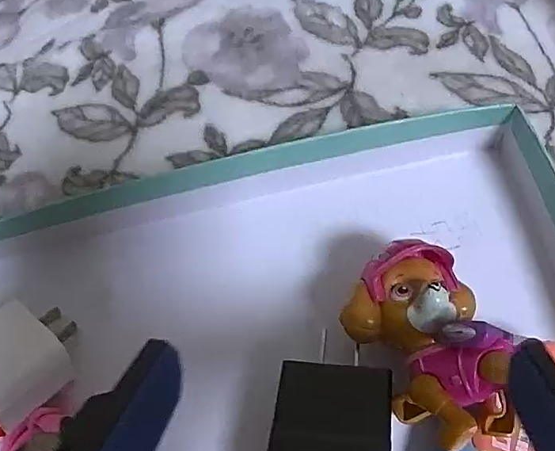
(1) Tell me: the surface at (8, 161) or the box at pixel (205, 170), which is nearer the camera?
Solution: The box at pixel (205, 170) is closer to the camera.
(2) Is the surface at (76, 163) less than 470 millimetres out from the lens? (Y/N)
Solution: Y
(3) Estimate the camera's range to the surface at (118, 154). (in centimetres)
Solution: 24.1 centimetres from the camera.
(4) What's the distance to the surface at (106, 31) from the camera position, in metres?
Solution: The depth is 0.284 metres.
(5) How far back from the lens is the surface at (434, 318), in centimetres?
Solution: 14.6 centimetres.
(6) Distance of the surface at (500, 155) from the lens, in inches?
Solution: It's roughly 8.0 inches from the lens.
